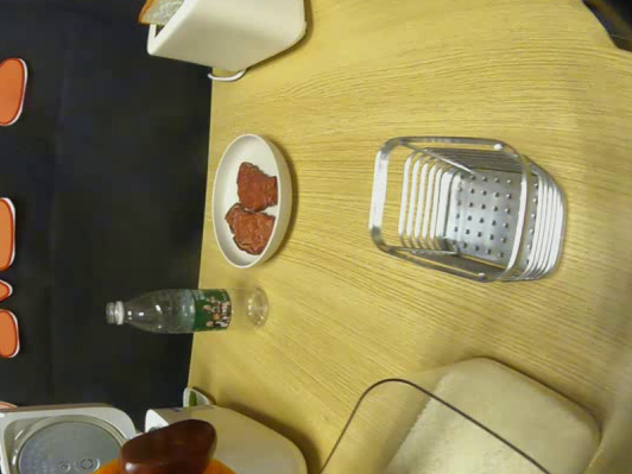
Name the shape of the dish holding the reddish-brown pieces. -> Round
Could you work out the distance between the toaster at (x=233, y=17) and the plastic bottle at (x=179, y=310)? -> 41.3 centimeters
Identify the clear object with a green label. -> It is a plastic bottle.
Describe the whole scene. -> A light wood-grain table holds a silver metal basket, a pale dish with two reddish-brown pieces that look like meat, and a clear bottle with a green label. A white toaster with bread in it and a white appliance with an open lid stand along the table's edge, in front of a dark backdrop with orange shapes. The view is turned on its side.
